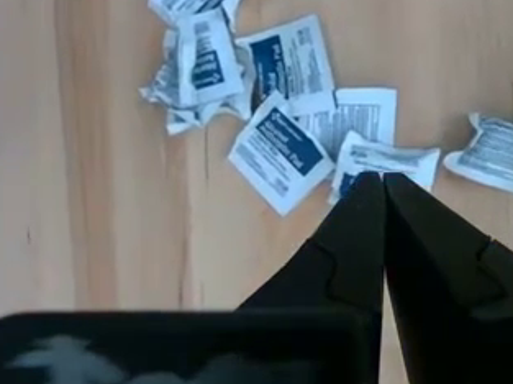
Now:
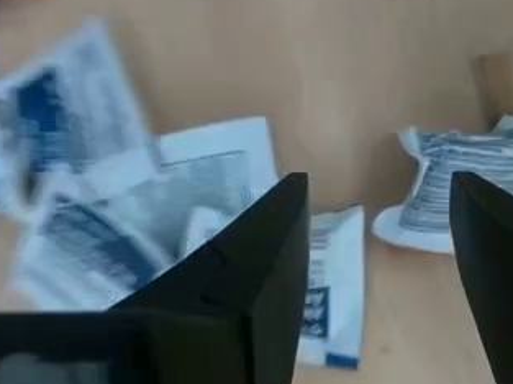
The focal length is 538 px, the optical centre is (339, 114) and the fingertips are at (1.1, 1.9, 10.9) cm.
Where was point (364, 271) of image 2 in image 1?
[433, 184]
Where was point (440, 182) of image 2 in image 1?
[485, 143]
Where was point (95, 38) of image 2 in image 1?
[310, 26]
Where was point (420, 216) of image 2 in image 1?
[470, 159]
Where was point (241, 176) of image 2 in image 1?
[375, 119]
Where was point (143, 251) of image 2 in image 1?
[314, 149]
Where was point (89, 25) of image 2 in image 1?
[308, 17]
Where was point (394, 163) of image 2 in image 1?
[463, 128]
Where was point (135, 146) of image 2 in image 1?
[321, 91]
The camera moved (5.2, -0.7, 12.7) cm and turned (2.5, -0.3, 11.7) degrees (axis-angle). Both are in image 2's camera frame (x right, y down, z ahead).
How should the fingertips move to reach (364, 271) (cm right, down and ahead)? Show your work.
In image 1: (433, 184)
Lens distortion: small
Without the rotation = (433, 184) rotated by (-2.5, 0.3, -11.7) degrees = (451, 187)
Disparity in x = 451 - 364 = 87 px
Pixels from centre = 451 - 339 = 112 px
Depth = (focal length × move right - pixels from centre × move ahead) / disparity = (538 × 5.2 - 112 × 12.7) / 87 = (2797.6 - 1422.4) / 87 = 1375.2 / 87 = 15.8 cm
Right of the camera = (x - centre x) × depth / focal length = (364 - 339) × 15.8 / 538 = 0.7 cm
Down from the camera = (y - centre y) × depth / focal length = (271 - 114) × 15.8 / 538 = 4.6 cm
Offset = (right, down, depth) - fingertips = (0.7, 4.6, 15.8) - (1.1, 1.9, 10.9) = (-0.4, 2.7, 4.9) cm
Between the fingers? no
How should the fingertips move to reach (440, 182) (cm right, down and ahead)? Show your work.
In image 1: (485, 143)
Lens distortion: small
Without the rotation = (485, 143) rotated by (-2.5, 0.3, -11.7) degrees = (494, 136)
Disparity in x = 494 - 440 = 54 px
Pixels from centre = 494 - 339 = 155 px
Depth = (focal length × move right - pixels from centre × move ahead) / disparity = (538 × 5.2 - 155 × 12.7) / 54 = (2797.6 - 1968.5) / 54 = 829.1 / 54 = 15.4 cm
Right of the camera = (x - centre x) × depth / focal length = (440 - 339) × 15.4 / 538 = 2.9 cm
Down from the camera = (y - centre y) × depth / focal length = (182 - 114) × 15.4 / 538 = 1.9 cm
Offset = (right, down, depth) - fingertips = (2.9, 1.9, 15.4) - (1.1, 1.9, 10.9) = (1.8, 0.0, 4.5) cm
Between the fingers? no
